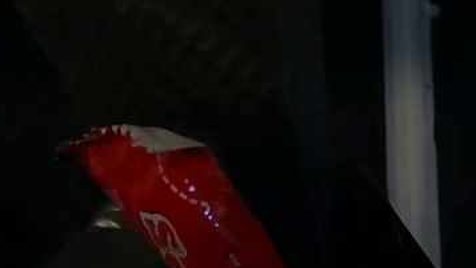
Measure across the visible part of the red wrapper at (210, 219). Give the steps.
Physical span ≈ 1.2 cm
Opposite edges: (165, 261), (238, 194)
Apparent span = √((238 - 165)² + (261 - 194)²) = 99 px
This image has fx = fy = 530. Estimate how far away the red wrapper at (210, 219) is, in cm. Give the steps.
Depth = focal length × physical span / apparent span = 530 × 1.2 / 99 = 6.4 cm
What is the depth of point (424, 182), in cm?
59.7
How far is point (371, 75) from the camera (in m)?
0.61
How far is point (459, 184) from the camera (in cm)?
59.4
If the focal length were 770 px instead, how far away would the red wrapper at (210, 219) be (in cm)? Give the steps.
Depth = focal length × physical span / apparent span = 770 × 1.2 / 99 = 9.3 cm
